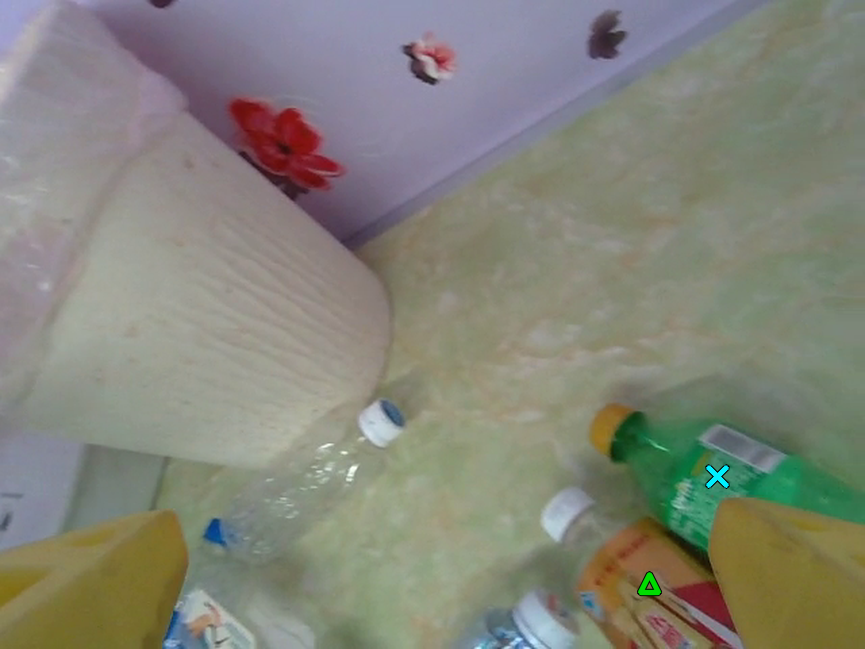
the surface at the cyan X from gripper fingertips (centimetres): 19
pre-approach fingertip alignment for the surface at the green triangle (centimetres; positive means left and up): -9, -13
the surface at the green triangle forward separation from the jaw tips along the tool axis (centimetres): 9
